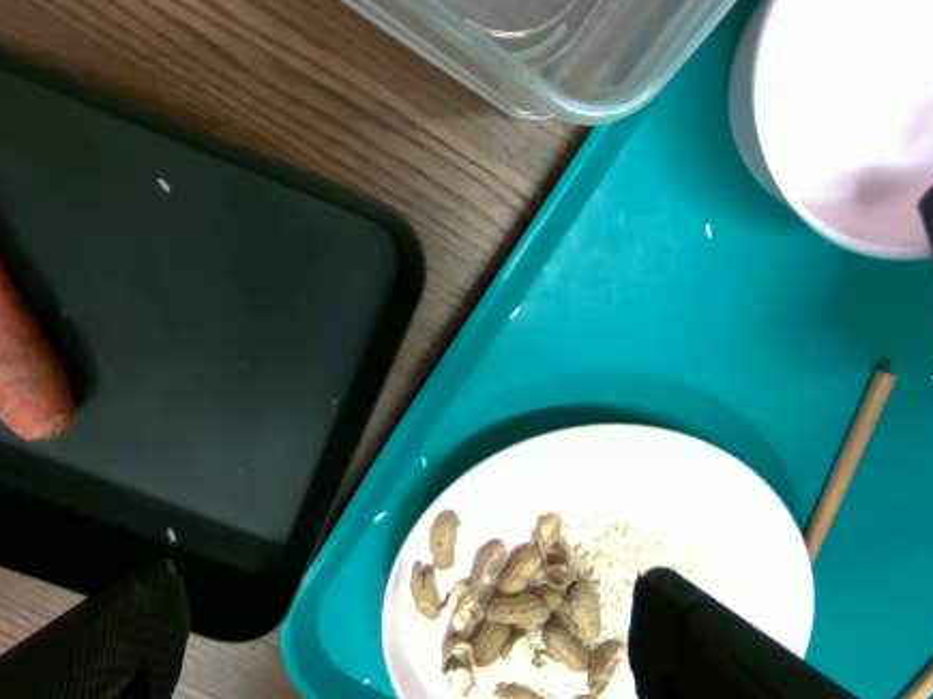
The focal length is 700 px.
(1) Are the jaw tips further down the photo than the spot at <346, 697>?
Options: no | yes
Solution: no
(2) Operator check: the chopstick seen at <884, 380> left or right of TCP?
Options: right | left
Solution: right
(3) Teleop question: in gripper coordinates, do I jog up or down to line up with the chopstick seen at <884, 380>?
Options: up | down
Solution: down
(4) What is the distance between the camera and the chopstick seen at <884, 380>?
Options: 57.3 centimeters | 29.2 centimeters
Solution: 29.2 centimeters
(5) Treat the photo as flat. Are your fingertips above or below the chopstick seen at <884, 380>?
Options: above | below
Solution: below
